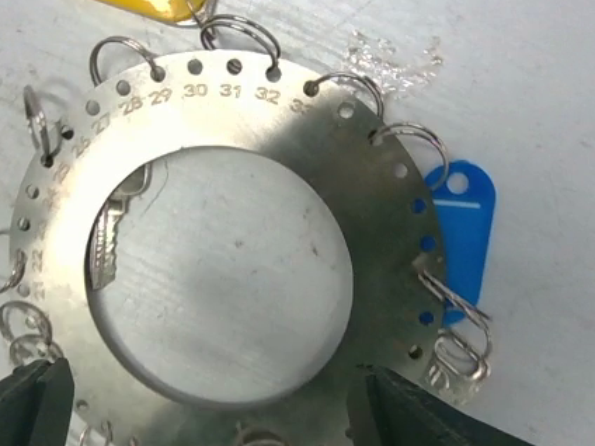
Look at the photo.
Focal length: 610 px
If the image were cropped to keep only x < width / 2, would the silver key seen at 110,236 be cut out?
no
If the gripper shifted slightly right, as seen from its camera, would its distance to the blue tag seen at 460,222 become smaller or larger?
smaller
From the camera's view, the space between the silver key seen at 110,236 and the blue tag seen at 460,222 lies on which side of the blue tag seen at 460,222, left or right?
left
